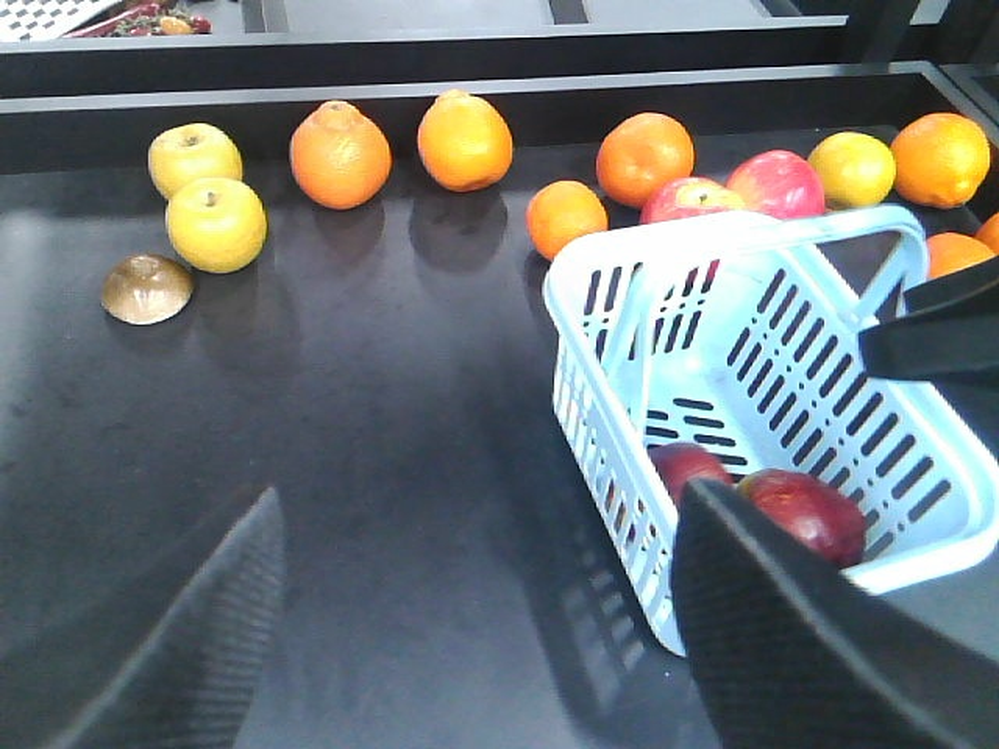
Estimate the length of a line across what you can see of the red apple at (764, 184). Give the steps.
True size ~ 8.1 cm
Endpoints: (726, 184), (821, 184)
Size in the image = 821 - 726 = 95 px
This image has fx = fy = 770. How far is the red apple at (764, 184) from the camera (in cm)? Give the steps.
Distance = focal length * true size / size in the image = 770 * 8.1 / 95 = 65.7 cm
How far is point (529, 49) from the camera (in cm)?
85.7
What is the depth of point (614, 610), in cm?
50.7
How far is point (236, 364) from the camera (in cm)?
61.5
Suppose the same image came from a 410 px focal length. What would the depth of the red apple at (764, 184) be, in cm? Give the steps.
Distance = focal length * true size / size in the image = 410 * 8.1 / 95 = 35.0 cm
